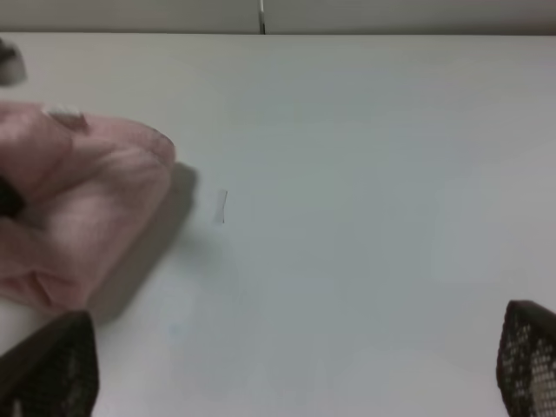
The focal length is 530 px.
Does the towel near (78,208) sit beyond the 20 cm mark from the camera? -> Yes.
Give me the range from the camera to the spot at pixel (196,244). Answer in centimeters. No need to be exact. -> 46 cm.
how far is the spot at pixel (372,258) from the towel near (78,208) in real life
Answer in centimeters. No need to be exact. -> 24 cm.
